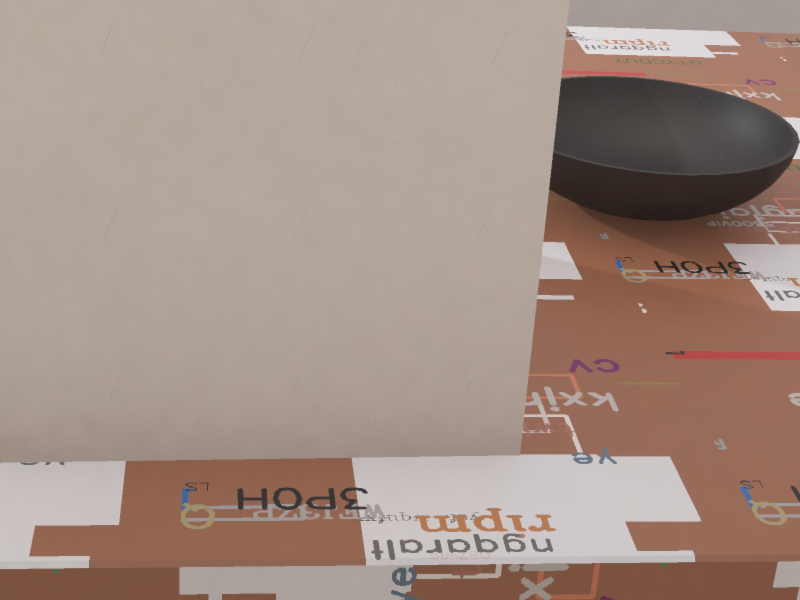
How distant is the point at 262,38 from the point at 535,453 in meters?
0.225

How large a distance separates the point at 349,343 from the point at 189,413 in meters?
0.074

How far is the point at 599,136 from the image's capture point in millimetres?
1036

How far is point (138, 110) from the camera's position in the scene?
1.953 ft

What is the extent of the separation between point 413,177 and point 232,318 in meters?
0.095

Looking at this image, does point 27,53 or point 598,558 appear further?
point 598,558

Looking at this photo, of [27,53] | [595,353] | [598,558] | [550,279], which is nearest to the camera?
[27,53]

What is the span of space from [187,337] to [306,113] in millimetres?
108

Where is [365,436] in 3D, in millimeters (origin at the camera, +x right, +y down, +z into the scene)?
(-15, 59, 671)

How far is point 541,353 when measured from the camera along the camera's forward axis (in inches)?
30.57

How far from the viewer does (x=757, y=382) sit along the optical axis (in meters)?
0.762

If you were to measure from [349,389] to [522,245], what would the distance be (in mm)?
96

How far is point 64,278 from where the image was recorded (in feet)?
2.039

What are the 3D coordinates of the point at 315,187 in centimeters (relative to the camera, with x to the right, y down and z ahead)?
(-3.4, -4.5, 61.8)

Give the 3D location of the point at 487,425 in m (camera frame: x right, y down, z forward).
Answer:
(0.038, 0.055, 0.677)

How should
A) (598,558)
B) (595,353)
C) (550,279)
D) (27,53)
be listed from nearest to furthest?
(27,53)
(598,558)
(595,353)
(550,279)

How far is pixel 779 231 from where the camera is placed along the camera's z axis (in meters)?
0.943

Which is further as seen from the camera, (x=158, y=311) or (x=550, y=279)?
(x=550, y=279)

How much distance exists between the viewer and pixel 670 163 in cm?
102.3

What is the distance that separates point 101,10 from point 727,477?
0.332 metres

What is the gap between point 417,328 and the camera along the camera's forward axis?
0.652 m

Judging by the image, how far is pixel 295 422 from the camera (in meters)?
0.664
